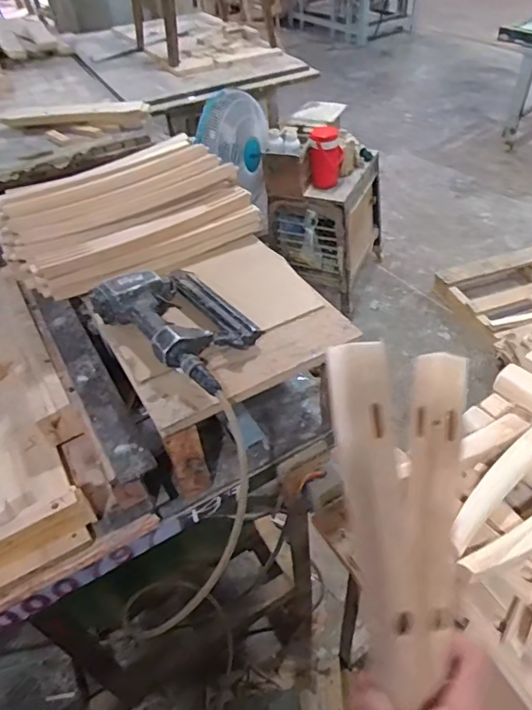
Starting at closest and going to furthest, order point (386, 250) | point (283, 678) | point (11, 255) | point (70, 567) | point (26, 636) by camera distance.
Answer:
point (70, 567)
point (11, 255)
point (283, 678)
point (26, 636)
point (386, 250)

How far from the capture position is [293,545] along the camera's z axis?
1139 mm

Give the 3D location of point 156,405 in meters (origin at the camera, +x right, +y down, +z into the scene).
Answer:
(-0.149, 0.069, 0.714)

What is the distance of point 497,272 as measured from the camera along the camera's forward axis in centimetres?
233.2

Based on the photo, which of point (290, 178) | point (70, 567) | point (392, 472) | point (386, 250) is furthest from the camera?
point (386, 250)

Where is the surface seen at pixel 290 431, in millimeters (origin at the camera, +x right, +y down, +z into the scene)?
(45, 138, 921)

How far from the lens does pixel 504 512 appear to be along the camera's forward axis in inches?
24.80

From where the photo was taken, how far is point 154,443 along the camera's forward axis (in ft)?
2.973

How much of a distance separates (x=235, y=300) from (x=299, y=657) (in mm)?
1044

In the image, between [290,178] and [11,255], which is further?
[290,178]

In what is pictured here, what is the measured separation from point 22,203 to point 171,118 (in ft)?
4.456

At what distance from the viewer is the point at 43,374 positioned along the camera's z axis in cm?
88.1

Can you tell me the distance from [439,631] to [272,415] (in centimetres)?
54.8

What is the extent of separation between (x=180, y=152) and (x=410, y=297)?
70.10 inches

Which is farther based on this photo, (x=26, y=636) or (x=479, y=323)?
(x=479, y=323)

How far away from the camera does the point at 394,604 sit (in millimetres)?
395

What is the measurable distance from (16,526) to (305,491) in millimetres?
468

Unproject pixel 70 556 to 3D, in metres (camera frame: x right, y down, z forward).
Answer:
(-0.274, 0.284, 0.740)

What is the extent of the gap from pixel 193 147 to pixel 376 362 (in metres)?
0.822

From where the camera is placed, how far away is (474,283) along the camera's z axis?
237.4 cm

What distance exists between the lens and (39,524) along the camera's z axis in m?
0.700

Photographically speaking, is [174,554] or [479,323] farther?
[479,323]

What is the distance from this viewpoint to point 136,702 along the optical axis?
1.279 m
